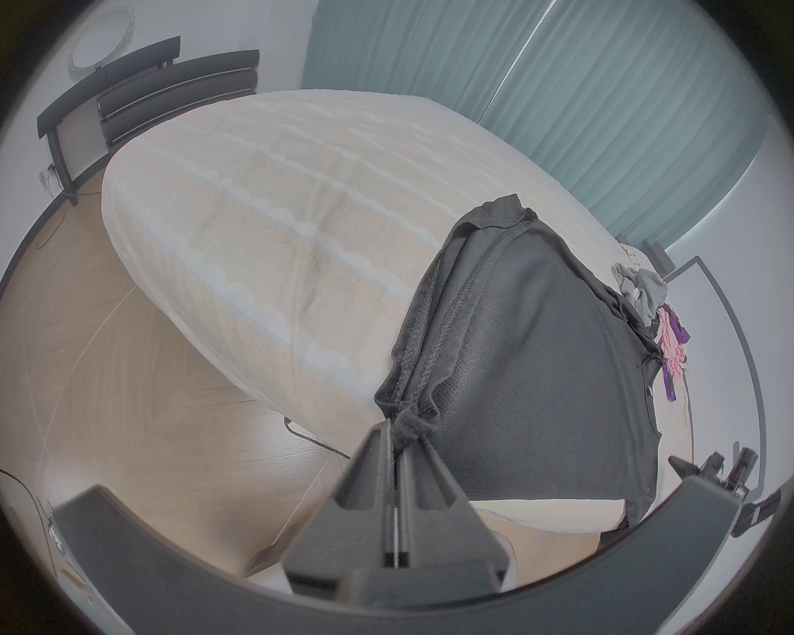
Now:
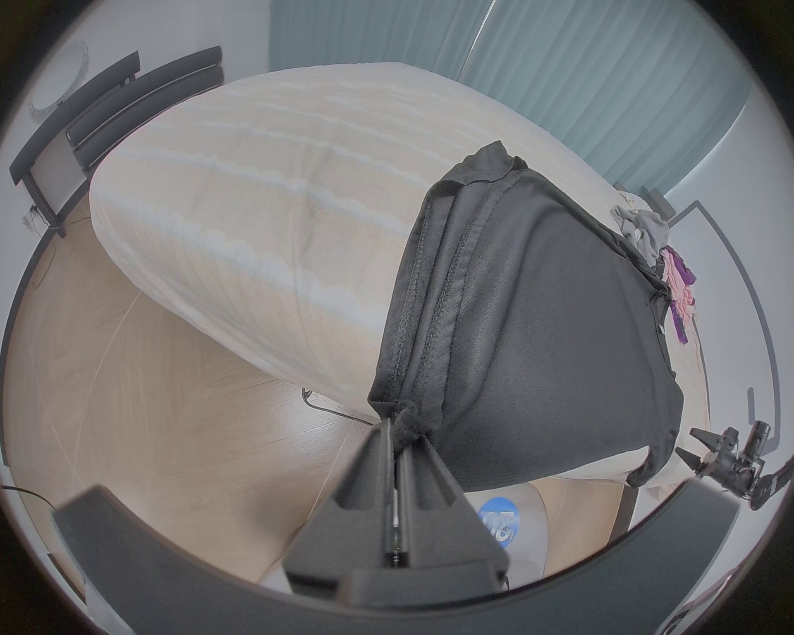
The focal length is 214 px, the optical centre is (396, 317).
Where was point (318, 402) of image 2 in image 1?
[299, 430]
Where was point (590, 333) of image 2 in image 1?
[576, 405]
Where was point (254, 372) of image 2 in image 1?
[238, 388]
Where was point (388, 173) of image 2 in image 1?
[399, 227]
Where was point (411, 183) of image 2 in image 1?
[421, 241]
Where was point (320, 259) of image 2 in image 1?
[319, 320]
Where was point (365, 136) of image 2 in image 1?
[381, 180]
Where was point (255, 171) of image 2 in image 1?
[266, 205]
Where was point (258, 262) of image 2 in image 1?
[257, 312]
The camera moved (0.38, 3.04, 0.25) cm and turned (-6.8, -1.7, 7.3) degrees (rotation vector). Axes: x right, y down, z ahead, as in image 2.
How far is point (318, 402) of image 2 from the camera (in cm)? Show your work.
In image 1: (299, 430)
Lens distortion: too large to triangulate
Estimated depth ≈ 48.1 cm
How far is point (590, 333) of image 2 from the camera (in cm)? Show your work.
In image 1: (576, 405)
Lens distortion: too large to triangulate
Estimated depth ≈ 17.3 cm
